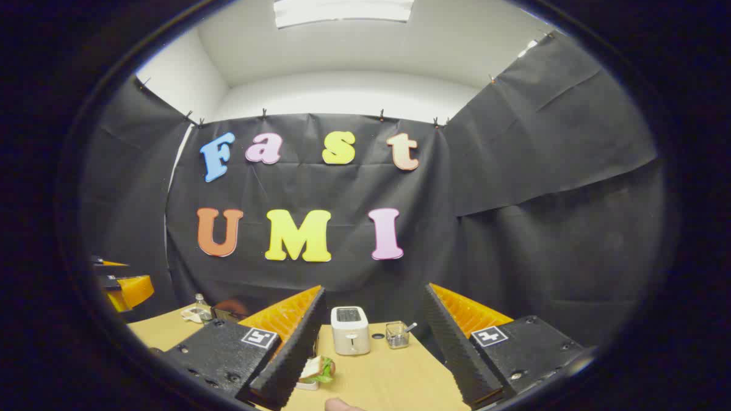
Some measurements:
<question>Depth reading at the spot at pixel (x=359, y=244)? Answer in inches. Digits only.</question>
<answer>37.2</answer>
<question>What distance separates the spot at pixel (x=356, y=150) from the camera? Answer in inches. Digits only.</question>
<answer>43.0</answer>
<question>From this vantage point, how far off is the spot at pixel (x=284, y=166)? Answer in inches. Digits only.</question>
<answer>39.8</answer>
<question>How far into the scene is the spot at pixel (x=247, y=227), counting from the camera? Answer in inches. Digits only.</question>
<answer>35.3</answer>
<question>How much distance separates the camera from the spot at pixel (x=359, y=144)? Answer in inches. Digits only.</question>
<answer>43.5</answer>
<question>Find the depth of the spot at pixel (x=385, y=69). Answer in inches. Digits only.</question>
<answer>72.1</answer>
<question>Need depth of the spot at pixel (x=354, y=115) from the camera. Answer in inches. Digits only.</question>
<answer>45.7</answer>
